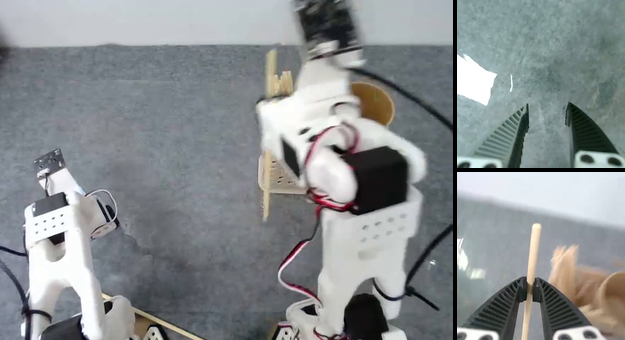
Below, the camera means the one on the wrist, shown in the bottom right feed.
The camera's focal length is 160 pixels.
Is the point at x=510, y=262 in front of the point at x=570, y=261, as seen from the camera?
No.
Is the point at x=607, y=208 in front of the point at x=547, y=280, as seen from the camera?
No.
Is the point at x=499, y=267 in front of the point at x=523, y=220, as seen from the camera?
Yes.
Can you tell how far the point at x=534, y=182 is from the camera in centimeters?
45.8 centimeters.
